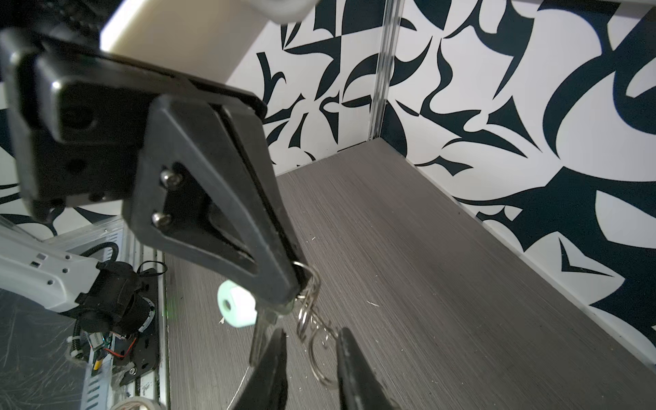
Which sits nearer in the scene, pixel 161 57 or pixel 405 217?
pixel 161 57

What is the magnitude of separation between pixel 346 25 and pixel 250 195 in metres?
0.67

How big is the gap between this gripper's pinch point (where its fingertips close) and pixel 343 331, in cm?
1.5

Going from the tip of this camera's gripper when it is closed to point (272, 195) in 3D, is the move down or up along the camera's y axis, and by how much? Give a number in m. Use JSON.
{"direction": "up", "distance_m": 0.055}

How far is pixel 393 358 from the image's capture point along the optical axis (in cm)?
38.8

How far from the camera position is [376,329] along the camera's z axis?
1.366 feet

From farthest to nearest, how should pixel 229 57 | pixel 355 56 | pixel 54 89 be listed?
pixel 355 56 > pixel 229 57 > pixel 54 89

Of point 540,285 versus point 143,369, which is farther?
point 540,285

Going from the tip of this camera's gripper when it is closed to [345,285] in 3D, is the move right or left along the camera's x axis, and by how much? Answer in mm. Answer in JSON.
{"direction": "right", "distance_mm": 67}

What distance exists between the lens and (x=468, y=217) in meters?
0.56

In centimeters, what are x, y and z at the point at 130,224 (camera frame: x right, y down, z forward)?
(-8.4, 0.7, 10.6)

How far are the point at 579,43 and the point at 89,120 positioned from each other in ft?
1.92

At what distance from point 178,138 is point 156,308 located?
500mm

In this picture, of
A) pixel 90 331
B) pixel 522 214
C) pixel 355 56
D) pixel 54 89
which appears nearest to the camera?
pixel 54 89

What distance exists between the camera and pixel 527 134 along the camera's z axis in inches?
17.46

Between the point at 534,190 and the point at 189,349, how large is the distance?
28.58 inches

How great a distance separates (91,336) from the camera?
391mm

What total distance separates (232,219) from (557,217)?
617mm

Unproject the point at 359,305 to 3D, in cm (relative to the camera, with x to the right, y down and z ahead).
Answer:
(9.0, 18.0, 44.4)

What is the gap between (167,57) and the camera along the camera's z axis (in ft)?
0.29

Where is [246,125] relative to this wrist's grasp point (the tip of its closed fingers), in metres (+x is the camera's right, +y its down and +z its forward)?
(-0.028, -0.084, 0.007)

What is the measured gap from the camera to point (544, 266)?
48.4cm

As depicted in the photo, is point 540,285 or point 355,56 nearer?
point 540,285

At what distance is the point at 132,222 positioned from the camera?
0.10m

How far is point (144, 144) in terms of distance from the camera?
0.09 meters

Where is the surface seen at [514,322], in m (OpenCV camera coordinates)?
(0.364, 0.194, 0.413)

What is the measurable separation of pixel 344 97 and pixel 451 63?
0.954ft
